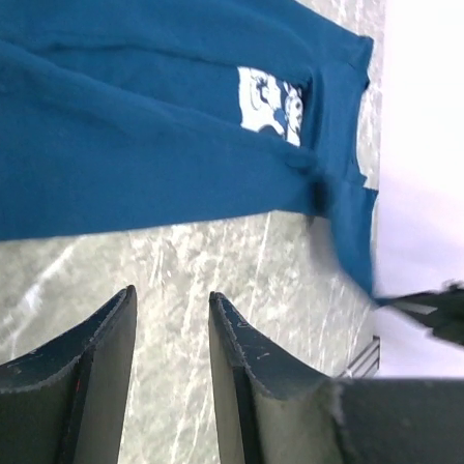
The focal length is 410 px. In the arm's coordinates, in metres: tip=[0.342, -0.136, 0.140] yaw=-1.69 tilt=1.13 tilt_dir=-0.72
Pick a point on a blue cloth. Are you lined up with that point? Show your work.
Blue cloth: at (105, 114)
Where the gripper would land if lowered vertically: (8, 274)
Offset right in the picture ≈ 0.050 m
Offset up in the picture ≈ 0.099 m
Picture right, in the arm's axes = (cos(yaw), sin(yaw)) = (cos(-1.69), sin(-1.69)) = (-0.119, -0.993)
Picture up, in the arm's axes = (-sin(yaw), cos(yaw)) = (0.993, -0.119)
Move = offset right · picture right + offset up · picture up = 0.050 · (-0.119, -0.993) + 0.099 · (0.993, -0.119) = (0.092, -0.061) m
Target = tip + move = (0.342, -0.136) + (0.092, -0.061) = (0.434, -0.197) m
Distance to move = √(0.092² + (-0.061)²) = 0.110 m
Lined up (within 0.02 m)? 0.110 ≥ 0.02, so no
